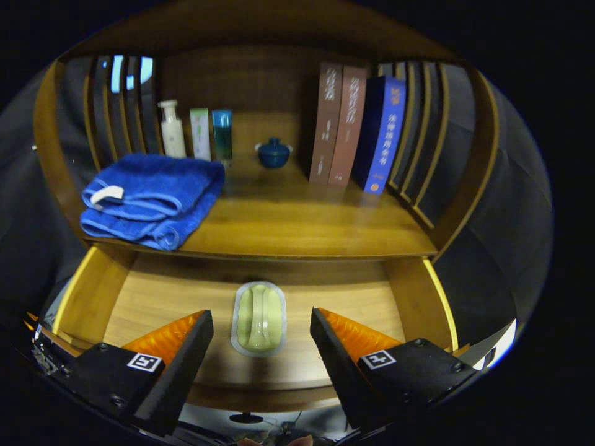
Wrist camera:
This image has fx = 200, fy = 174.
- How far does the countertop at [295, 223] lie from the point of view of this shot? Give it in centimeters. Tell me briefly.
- Approximately 26.9 cm.
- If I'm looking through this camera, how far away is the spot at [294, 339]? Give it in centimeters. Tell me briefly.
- About 24.2 cm from the camera.
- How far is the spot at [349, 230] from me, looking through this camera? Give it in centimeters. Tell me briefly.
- About 27.3 cm from the camera.
